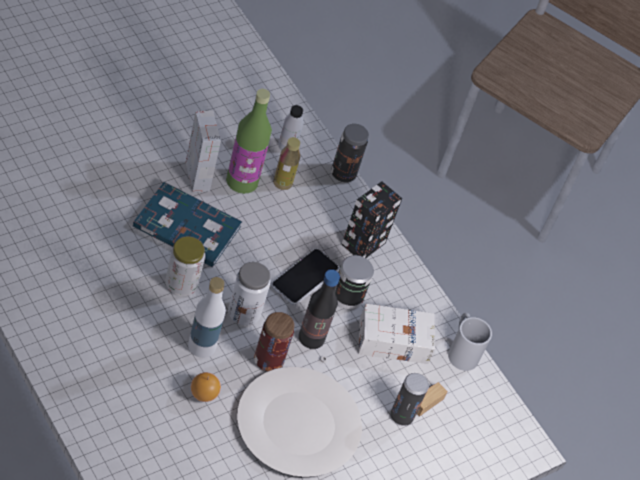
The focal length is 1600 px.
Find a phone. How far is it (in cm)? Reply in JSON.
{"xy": [304, 276], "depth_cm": 357.0}
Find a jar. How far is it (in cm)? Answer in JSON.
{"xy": [350, 153], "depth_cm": 368.4}
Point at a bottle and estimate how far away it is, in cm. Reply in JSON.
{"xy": [287, 164], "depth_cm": 365.0}
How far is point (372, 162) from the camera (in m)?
5.07
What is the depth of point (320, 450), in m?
3.31
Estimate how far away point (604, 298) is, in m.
4.91
